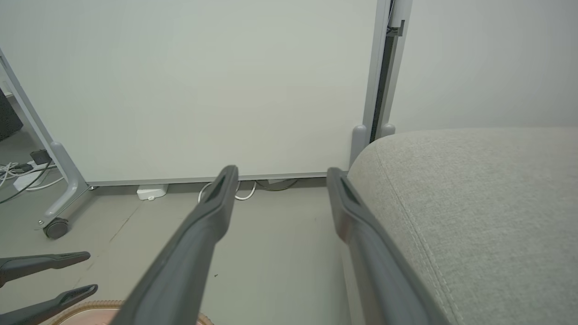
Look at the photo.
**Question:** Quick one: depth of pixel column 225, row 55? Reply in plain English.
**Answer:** Pixel column 225, row 55 is at a depth of 550 millimeters.

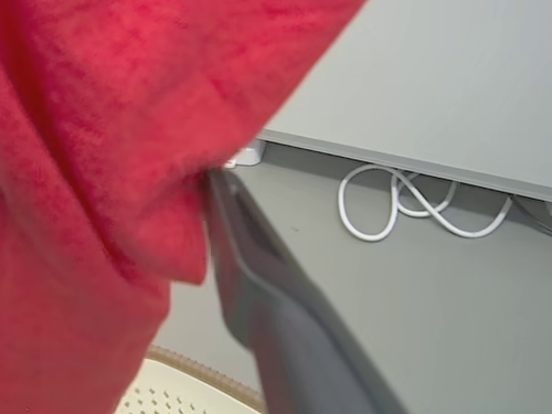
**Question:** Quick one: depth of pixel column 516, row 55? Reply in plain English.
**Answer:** Pixel column 516, row 55 is at a depth of 657 millimeters.

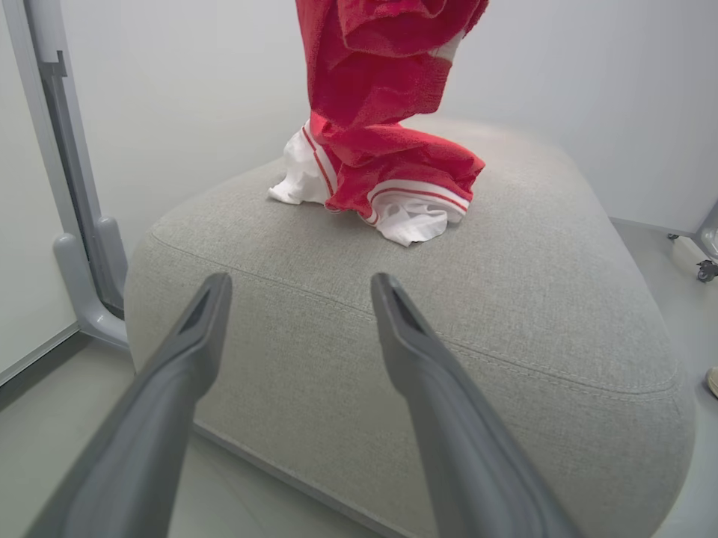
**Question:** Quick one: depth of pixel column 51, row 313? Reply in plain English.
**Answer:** Pixel column 51, row 313 is at a depth of 531 millimeters.

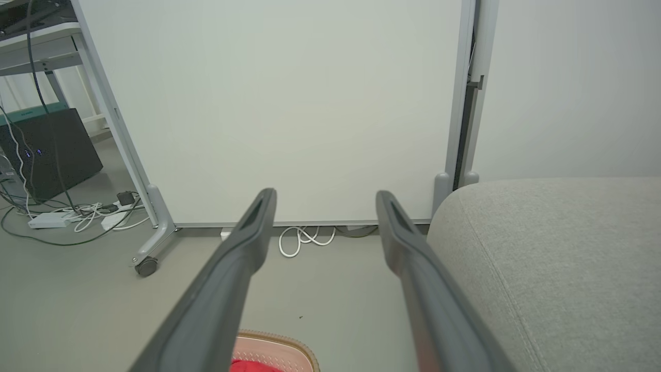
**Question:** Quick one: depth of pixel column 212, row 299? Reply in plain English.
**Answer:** Pixel column 212, row 299 is at a depth of 63 millimeters.

